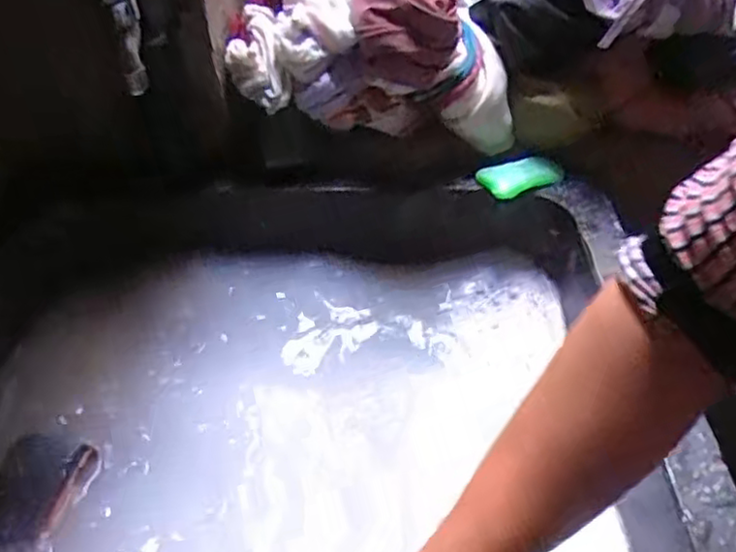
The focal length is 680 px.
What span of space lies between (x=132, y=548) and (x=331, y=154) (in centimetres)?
39.6

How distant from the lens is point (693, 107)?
667 millimetres

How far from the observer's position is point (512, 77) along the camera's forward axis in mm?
660

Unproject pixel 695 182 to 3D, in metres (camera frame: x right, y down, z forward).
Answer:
(0.142, -0.041, 0.293)

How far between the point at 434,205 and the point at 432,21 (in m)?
0.177

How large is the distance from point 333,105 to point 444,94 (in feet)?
0.354

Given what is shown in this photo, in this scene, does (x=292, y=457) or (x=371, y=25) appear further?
(x=371, y=25)

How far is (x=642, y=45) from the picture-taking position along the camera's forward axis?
629mm

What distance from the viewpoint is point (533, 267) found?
0.663 m

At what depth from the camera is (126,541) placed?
48.2 cm

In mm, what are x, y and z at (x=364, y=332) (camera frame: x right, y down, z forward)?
(-3, 52, 627)

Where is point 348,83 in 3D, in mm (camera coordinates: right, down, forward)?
(-19, -185, 651)

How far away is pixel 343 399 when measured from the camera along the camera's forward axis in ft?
1.895

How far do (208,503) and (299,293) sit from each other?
0.747 feet

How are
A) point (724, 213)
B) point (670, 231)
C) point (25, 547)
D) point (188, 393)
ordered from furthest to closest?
point (188, 393) → point (25, 547) → point (670, 231) → point (724, 213)

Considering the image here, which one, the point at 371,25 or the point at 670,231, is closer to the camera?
the point at 670,231

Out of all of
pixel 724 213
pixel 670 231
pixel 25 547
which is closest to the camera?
pixel 724 213

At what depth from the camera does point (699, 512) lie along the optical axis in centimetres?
39.5

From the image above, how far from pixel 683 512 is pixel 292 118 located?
1.547 feet

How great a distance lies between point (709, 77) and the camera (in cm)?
65.2

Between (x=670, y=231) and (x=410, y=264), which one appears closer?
(x=670, y=231)

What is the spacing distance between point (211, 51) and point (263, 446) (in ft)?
1.182

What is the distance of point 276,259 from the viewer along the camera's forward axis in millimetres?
693
